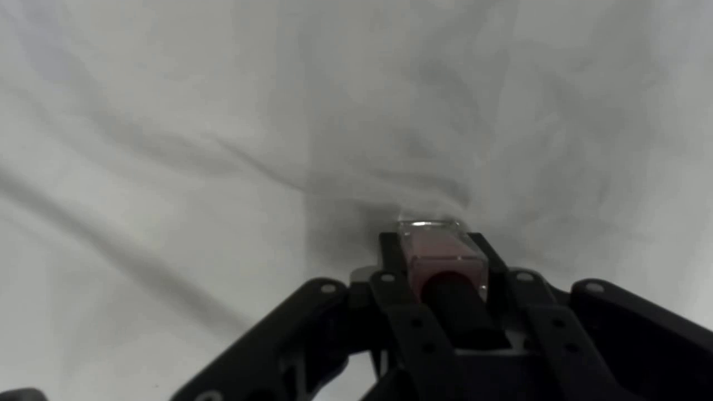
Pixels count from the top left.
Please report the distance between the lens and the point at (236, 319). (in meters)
0.19 m from the camera.
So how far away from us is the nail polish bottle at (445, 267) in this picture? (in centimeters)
Roughly 14 cm.
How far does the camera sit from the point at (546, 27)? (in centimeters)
That's 16 cm.
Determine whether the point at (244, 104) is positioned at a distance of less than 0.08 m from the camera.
no
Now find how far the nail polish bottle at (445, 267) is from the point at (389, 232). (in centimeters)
Approximately 5 cm.
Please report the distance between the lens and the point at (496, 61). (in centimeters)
16 cm, roughly.
